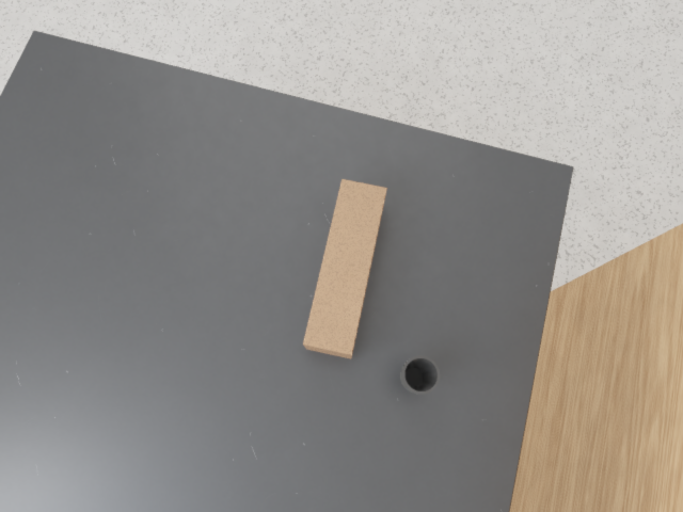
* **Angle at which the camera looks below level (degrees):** 75 degrees
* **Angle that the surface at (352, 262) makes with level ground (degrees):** 0 degrees
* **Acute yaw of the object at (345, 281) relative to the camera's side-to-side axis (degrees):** 78 degrees
